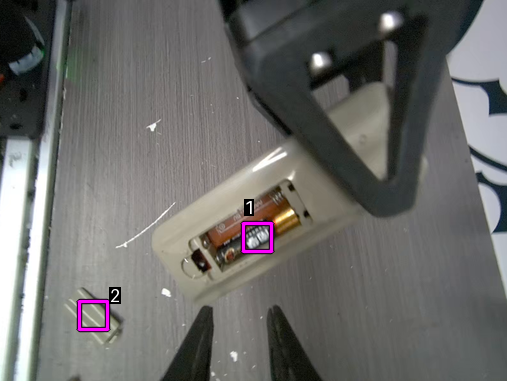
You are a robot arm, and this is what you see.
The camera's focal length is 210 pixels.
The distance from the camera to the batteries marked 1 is 4.0 inches.
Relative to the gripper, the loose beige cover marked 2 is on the left.
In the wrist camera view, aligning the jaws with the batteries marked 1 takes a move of 0.4 inches right and 0.9 inches up.
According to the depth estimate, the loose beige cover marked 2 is 8.7 inches from the camera.
